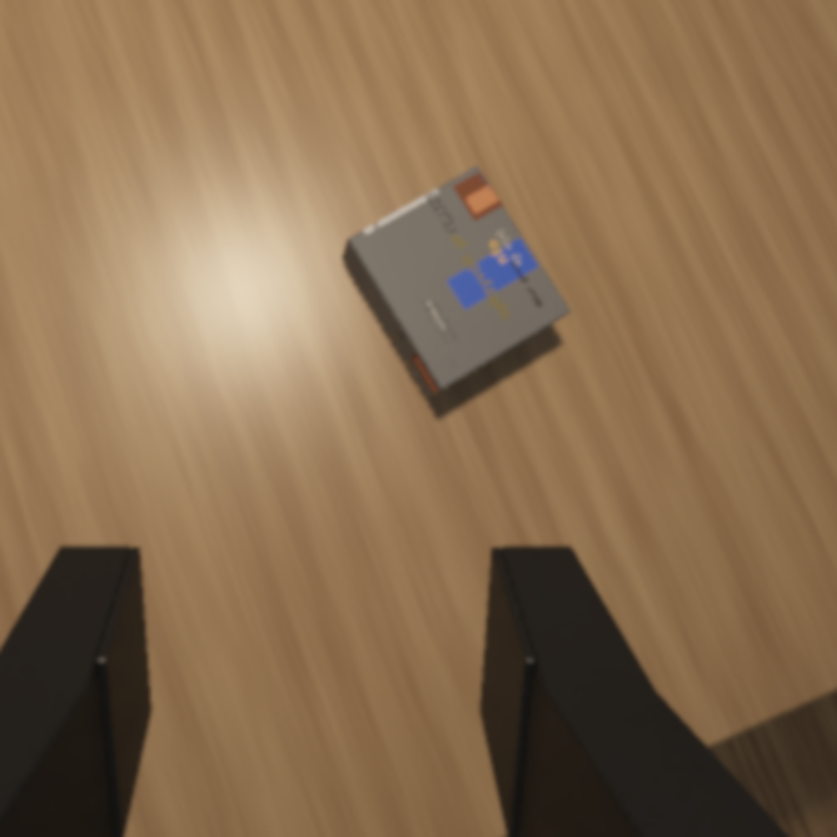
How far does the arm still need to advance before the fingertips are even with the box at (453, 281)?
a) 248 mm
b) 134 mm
a
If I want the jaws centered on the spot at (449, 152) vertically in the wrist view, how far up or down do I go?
1 mm up.
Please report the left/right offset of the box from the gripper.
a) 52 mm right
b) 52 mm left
a
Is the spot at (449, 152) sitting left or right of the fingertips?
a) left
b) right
b
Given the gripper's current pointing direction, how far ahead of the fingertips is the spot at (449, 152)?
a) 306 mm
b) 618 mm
a
